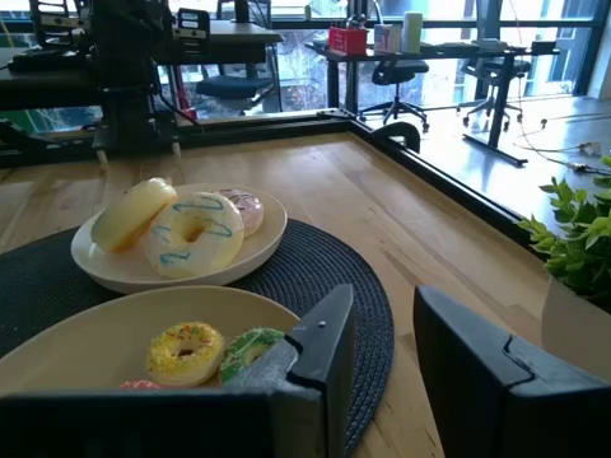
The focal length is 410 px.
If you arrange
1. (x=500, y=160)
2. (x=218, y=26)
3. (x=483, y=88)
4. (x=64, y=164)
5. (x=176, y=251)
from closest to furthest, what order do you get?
(x=176, y=251) < (x=64, y=164) < (x=218, y=26) < (x=500, y=160) < (x=483, y=88)

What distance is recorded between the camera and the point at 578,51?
4.387 m

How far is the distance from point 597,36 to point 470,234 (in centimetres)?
547.3

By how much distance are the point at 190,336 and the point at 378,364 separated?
5.05 inches

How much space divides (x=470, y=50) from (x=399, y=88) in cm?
111.5

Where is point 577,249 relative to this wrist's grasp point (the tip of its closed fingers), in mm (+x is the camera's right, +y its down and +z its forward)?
(129, -7, 107)

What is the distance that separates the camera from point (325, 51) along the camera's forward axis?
8.513ft

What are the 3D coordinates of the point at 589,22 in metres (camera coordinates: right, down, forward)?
(3.170, -2.317, 4.235)

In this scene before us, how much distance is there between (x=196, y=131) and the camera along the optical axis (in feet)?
2.456

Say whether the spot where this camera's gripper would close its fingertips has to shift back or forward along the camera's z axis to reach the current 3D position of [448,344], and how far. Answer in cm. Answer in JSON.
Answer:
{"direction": "back", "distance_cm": 3.1}

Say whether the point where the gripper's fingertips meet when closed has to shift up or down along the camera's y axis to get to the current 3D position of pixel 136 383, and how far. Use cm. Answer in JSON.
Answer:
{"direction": "down", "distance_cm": 7.8}

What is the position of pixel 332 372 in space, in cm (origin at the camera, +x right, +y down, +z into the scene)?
(0.5, 2.3, 6.6)

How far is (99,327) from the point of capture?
310 millimetres

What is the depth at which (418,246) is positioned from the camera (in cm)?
41.5

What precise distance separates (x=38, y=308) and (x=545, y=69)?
208.47 inches

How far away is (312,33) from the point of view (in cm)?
332.4

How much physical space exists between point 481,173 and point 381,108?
47.95 inches

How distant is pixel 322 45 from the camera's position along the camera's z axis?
274.1cm

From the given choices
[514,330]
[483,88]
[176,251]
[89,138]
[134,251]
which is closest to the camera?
[514,330]

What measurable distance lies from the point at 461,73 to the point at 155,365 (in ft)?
14.703

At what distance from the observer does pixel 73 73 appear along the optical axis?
3.284 feet

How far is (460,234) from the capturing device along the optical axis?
432 millimetres

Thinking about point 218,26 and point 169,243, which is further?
point 218,26

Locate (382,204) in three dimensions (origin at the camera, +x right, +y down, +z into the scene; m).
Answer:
(0.097, -0.031, 0.506)

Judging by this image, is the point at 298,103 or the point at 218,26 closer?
the point at 218,26

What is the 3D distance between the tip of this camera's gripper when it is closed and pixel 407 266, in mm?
287
